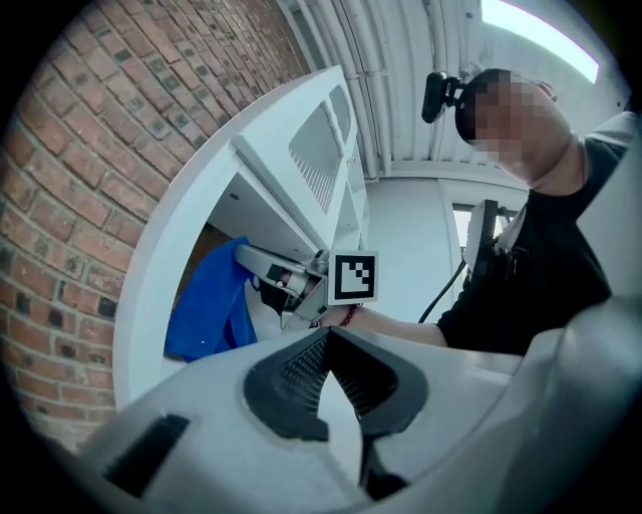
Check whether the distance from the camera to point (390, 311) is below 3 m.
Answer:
Yes.
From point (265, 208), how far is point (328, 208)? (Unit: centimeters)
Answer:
17.9 cm.
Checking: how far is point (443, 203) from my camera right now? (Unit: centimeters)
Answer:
134.6 cm.
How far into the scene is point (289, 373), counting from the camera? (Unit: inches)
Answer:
2.0 in.
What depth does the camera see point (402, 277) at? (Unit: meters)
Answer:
1.217 m.
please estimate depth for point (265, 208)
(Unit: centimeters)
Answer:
21.1 cm.
